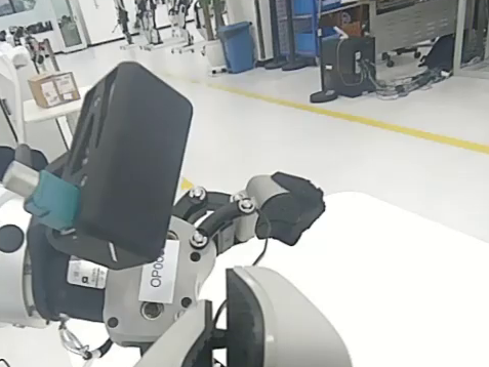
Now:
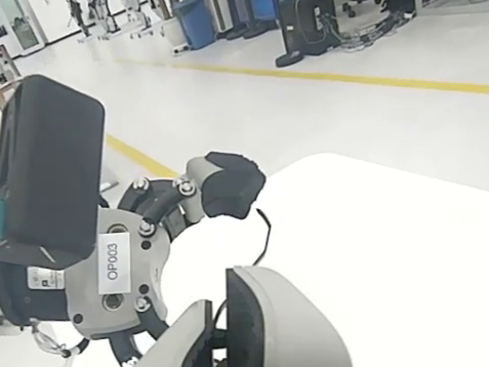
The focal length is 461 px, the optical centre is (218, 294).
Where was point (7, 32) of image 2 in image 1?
[53, 28]
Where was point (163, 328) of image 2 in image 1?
hidden
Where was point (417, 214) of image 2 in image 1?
[447, 266]
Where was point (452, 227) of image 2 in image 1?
[483, 284]
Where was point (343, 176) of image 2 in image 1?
[374, 217]
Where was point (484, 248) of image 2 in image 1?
out of view
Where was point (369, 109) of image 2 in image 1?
[396, 156]
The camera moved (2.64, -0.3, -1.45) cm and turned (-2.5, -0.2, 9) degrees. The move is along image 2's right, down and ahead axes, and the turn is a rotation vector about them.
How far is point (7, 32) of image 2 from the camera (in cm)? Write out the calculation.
In image 1: (53, 28)
Lens distortion: small
With the camera's turn undone = (53, 28) rotated by (2.5, 0.2, -9) degrees = (9, 31)
Parallax in x = 9 - 7 = 2 px, too small to triangulate
Depth: about 597.1 cm
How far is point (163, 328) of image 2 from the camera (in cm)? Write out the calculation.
In image 1: hidden, so can't triangulate
Depth: about 25.6 cm
